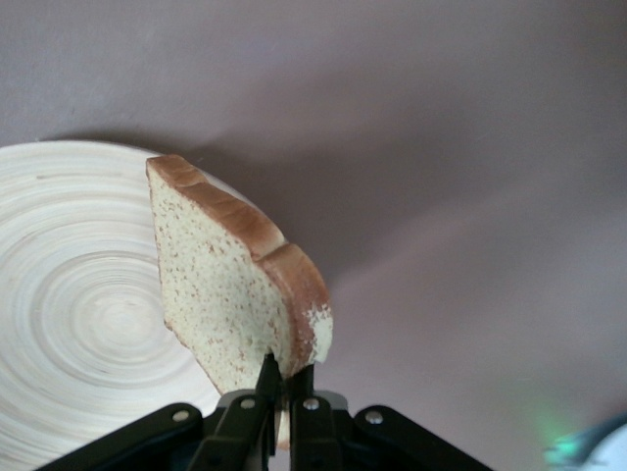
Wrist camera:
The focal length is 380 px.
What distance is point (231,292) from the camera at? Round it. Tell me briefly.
Roughly 16 centimetres.
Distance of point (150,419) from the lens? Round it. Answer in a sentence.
It's 11 centimetres away.
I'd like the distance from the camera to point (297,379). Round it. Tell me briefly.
14 centimetres or so.
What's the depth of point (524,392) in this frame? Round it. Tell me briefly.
Approximately 43 centimetres.
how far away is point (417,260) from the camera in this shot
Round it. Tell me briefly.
Depth: 34 centimetres.
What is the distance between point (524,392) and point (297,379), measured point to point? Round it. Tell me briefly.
Estimated: 40 centimetres.
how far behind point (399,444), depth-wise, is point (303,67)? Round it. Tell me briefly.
About 16 centimetres further away.
